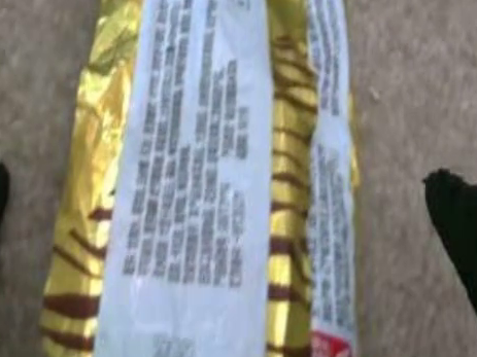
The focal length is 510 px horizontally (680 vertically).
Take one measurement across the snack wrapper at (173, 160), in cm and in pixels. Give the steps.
Physical size ≈ 7.4 cm
Edge pixels: (69, 165), (354, 153)
Size in the image = √((354 − 69)² + (165 − 153)²) = 285 px
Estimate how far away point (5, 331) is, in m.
0.106
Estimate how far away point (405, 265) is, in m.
0.133
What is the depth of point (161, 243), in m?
0.108
